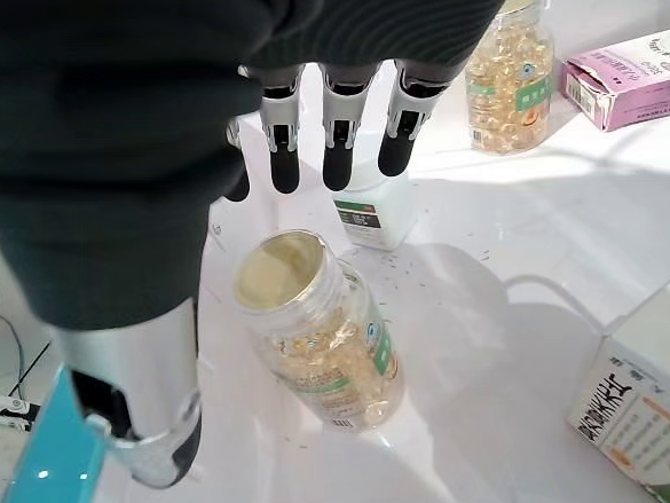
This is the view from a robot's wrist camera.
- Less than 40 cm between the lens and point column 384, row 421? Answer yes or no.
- Yes
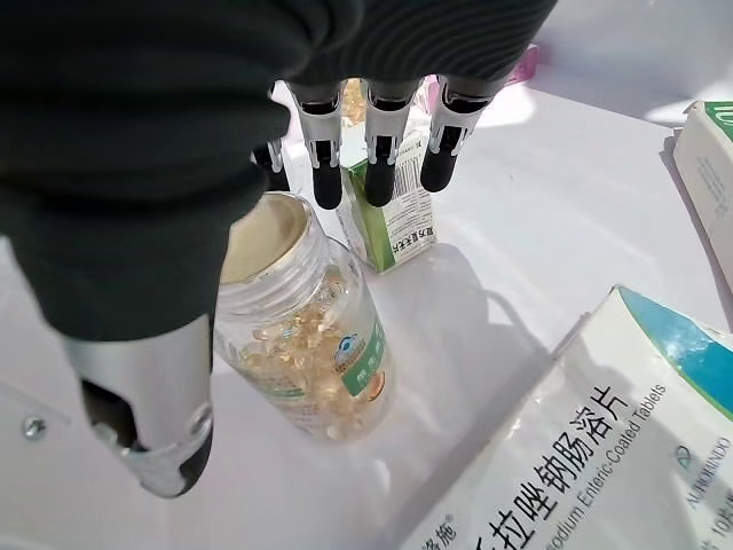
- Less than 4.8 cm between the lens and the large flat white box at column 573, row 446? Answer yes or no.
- No
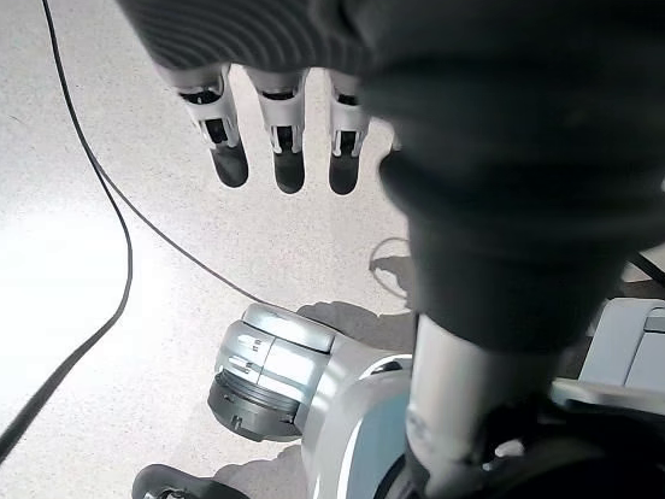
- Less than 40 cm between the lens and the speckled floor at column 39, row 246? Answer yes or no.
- No
